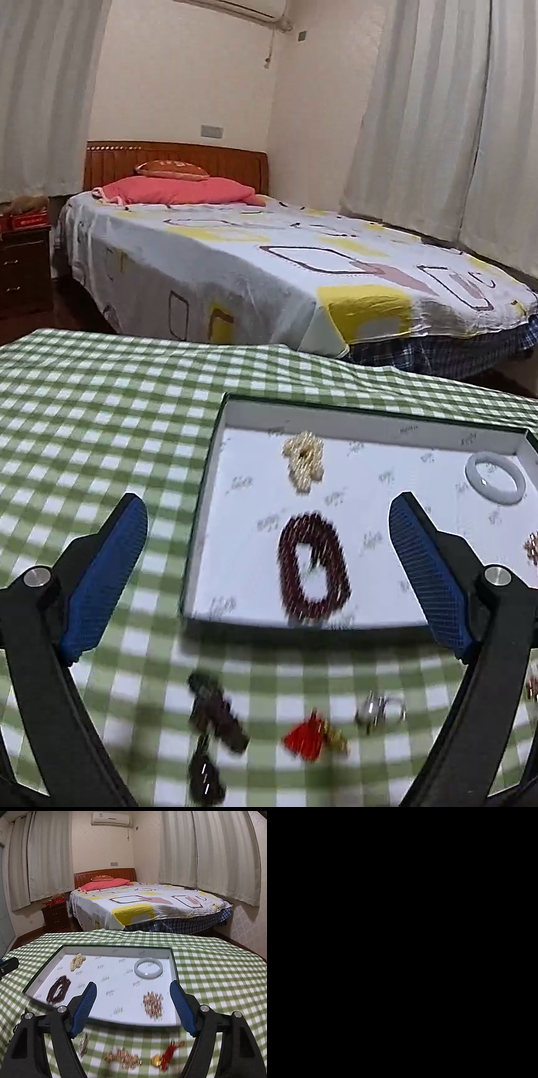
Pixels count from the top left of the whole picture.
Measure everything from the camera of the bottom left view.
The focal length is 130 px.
[INFO] range delta the point at x=62, y=888 minus the round table near x=229, y=975: 1679 millimetres
[INFO] foreground pick, the red tassel near x=165, y=1056 vs the shallow white tray near x=116, y=949: the red tassel
[INFO] the point at x=220, y=905 distance from viewpoint: 1022 millimetres
[INFO] more remote of the point at x=192, y=1004 and the point at x=202, y=971: the point at x=202, y=971
